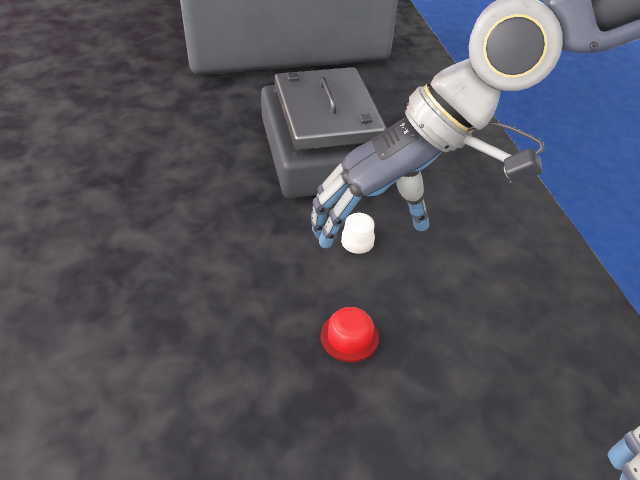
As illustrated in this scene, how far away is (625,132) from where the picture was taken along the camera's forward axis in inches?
103.16

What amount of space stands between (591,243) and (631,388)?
158.4 centimetres

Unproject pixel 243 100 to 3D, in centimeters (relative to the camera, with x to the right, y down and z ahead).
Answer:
(-13.3, -24.2, 105.4)

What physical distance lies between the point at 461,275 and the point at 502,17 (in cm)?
39.1

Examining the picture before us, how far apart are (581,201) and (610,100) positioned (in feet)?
2.591

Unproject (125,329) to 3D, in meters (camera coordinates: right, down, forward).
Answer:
(-0.228, 0.105, 0.710)

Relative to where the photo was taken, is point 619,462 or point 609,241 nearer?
point 619,462

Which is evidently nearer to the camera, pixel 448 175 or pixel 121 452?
pixel 121 452

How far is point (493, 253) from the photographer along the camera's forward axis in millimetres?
820

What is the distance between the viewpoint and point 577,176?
239.6 centimetres

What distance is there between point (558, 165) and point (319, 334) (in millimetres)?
2016

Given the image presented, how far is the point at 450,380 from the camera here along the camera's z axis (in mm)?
679

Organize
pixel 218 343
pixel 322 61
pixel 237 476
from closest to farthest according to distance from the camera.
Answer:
pixel 237 476 < pixel 218 343 < pixel 322 61

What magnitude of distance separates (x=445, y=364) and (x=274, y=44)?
2.178ft

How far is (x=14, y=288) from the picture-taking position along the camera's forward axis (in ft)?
2.449

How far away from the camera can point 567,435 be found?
2.094 ft

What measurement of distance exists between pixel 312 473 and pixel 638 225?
201.0 centimetres

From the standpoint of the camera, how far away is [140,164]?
0.922 metres

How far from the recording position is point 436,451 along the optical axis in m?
0.620

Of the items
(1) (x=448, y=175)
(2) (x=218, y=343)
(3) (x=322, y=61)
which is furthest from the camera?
(3) (x=322, y=61)

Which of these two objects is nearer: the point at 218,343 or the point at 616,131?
the point at 218,343

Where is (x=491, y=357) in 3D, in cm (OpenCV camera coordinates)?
(19.9, 13.6, 70.3)

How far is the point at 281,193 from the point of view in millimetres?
888
